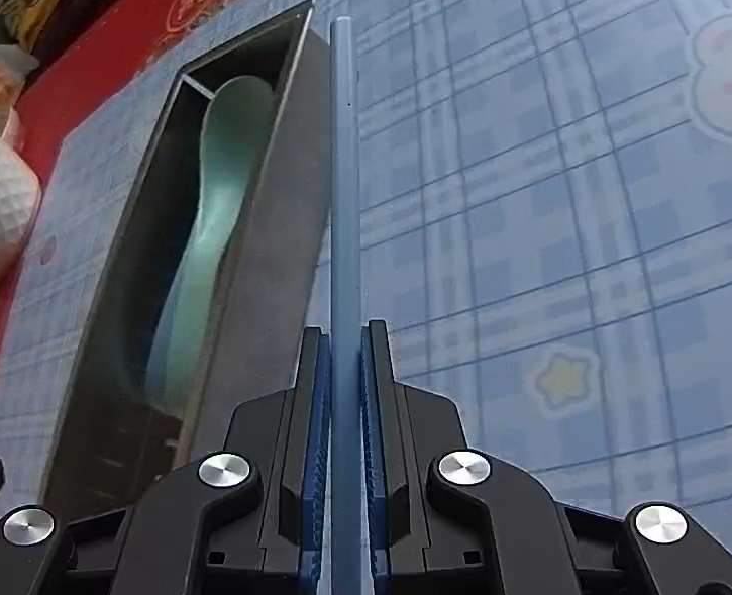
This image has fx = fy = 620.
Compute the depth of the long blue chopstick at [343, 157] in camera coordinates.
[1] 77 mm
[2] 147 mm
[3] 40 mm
2
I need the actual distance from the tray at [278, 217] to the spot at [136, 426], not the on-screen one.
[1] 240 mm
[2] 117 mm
2
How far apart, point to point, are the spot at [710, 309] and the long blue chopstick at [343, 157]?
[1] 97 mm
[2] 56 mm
1
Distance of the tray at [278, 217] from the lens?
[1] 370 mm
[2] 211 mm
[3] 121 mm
2
